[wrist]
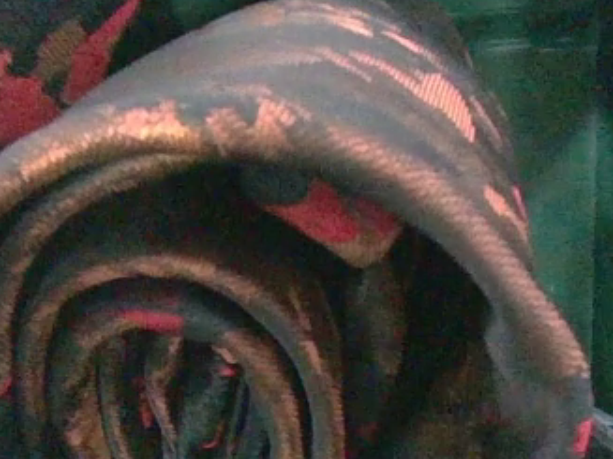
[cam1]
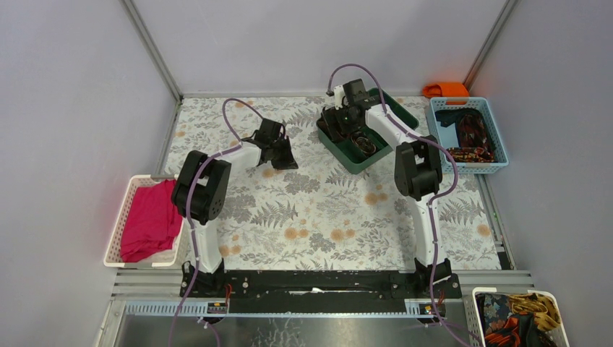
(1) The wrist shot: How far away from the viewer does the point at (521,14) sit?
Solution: Close to 16.7 centimeters.
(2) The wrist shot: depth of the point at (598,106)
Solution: Maybe 18.0 centimeters.
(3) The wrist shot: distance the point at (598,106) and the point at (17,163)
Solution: It's about 14.4 centimeters.
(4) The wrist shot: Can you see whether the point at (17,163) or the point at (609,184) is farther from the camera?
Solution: My answer is the point at (609,184).
